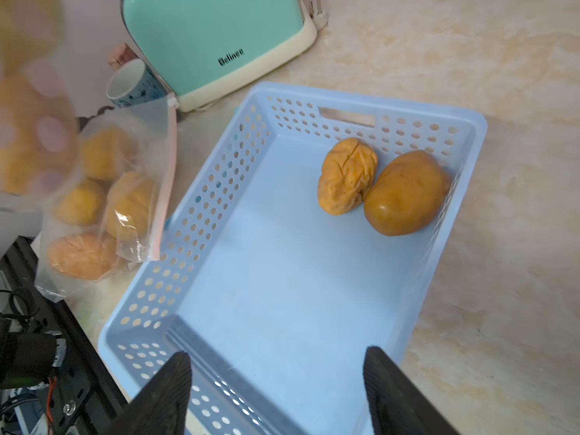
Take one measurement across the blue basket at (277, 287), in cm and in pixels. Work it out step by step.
True size ≈ 25.4 cm
Edge pixels: (168, 223), (416, 317)
Size in the image = √((416 - 168)² + (317 - 223)²) = 265 px
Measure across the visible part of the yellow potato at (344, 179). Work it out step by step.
True size ≈ 8.2 cm
Edge pixels: (331, 214), (360, 141)
Size in the image = √((360 - 331)² + (214 - 141)²) = 79 px
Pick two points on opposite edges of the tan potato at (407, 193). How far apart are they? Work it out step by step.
True size ≈ 8.4 cm
Edge pixels: (382, 233), (432, 157)
Size in the image = √((432 - 382)² + (233 - 157)²) = 91 px
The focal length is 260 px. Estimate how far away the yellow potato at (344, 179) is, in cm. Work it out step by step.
Distance = focal length × true size / size in the image = 260 × 8.2 / 79 = 27.0 cm
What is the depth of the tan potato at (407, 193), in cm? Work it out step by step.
Distance = focal length × true size / size in the image = 260 × 8.4 / 91 = 24.0 cm
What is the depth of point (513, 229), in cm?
24.7
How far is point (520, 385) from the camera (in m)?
0.207
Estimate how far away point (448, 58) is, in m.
0.345
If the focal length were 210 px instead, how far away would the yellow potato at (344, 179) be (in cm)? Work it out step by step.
Distance = focal length × true size / size in the image = 210 × 8.2 / 79 = 21.8 cm
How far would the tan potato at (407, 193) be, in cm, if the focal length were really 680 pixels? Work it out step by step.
Distance = focal length × true size / size in the image = 680 × 8.4 / 91 = 62.8 cm
